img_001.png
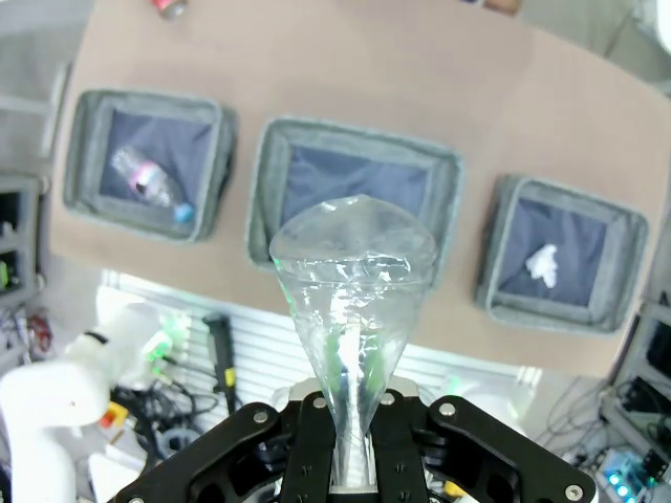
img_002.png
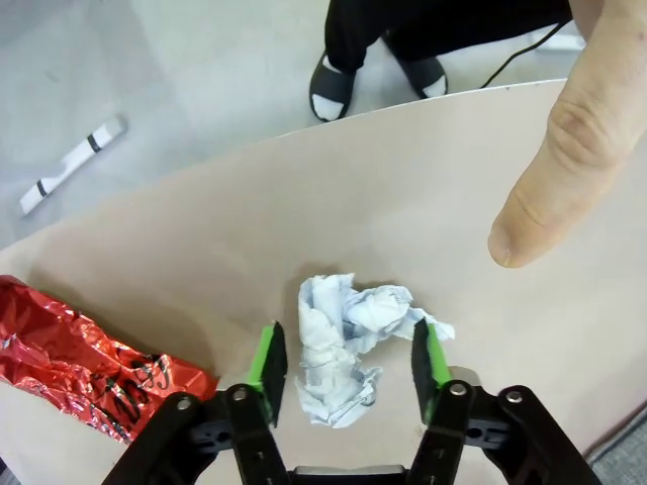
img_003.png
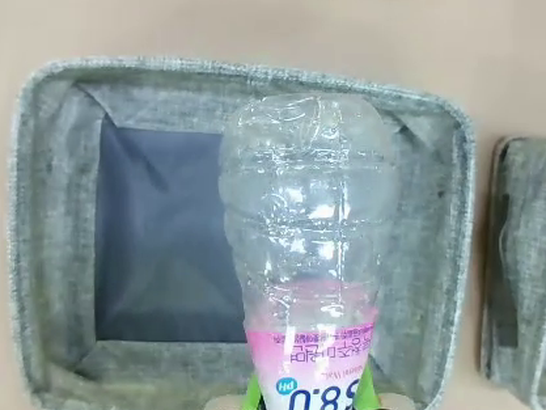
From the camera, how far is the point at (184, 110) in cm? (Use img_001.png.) 56.8 cm.
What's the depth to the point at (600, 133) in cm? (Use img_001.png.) 54.7 cm.
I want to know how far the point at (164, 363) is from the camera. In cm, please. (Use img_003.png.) 34.2 cm.
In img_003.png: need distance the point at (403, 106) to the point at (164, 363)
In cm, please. 25.4 cm.
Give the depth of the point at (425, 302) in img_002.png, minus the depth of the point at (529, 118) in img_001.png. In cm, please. -38.5 cm.
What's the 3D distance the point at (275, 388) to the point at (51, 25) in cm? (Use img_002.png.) 143.7 cm.
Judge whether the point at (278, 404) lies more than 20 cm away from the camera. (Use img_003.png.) Nope.
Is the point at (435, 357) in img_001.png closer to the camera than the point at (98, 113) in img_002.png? Yep.
